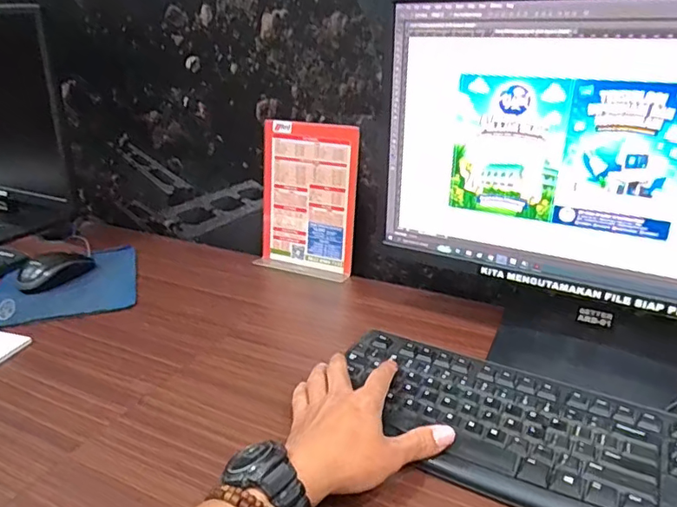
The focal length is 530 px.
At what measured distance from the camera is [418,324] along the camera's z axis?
0.681 metres

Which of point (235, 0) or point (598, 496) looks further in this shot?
point (235, 0)

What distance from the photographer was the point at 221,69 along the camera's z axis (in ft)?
2.605

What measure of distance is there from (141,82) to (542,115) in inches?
24.99

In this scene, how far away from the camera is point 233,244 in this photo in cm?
91.0

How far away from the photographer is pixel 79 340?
0.633 meters

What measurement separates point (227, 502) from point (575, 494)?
0.251m

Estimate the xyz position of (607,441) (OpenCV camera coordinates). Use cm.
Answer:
(21.9, 15.3, 43.5)

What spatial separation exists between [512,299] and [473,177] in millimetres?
197

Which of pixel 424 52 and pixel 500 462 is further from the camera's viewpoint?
pixel 424 52

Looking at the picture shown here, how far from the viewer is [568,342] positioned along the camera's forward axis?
57.8 centimetres

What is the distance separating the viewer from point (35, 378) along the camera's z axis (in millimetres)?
572

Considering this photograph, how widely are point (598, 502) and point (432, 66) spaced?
418 mm

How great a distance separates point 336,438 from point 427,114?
1.160 feet

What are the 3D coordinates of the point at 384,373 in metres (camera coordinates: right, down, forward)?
(0.041, 0.107, 0.475)

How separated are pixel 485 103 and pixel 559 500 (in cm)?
36.5

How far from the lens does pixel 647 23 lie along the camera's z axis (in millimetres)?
454

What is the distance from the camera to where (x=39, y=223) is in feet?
3.151

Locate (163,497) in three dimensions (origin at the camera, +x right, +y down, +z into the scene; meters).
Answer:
(-0.136, 0.191, 0.416)

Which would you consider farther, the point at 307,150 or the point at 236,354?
the point at 307,150

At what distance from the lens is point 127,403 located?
0.517m

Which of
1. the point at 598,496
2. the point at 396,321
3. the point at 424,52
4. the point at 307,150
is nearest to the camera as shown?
the point at 598,496

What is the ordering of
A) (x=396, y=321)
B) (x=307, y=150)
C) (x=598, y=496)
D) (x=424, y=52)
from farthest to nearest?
1. (x=307, y=150)
2. (x=396, y=321)
3. (x=424, y=52)
4. (x=598, y=496)
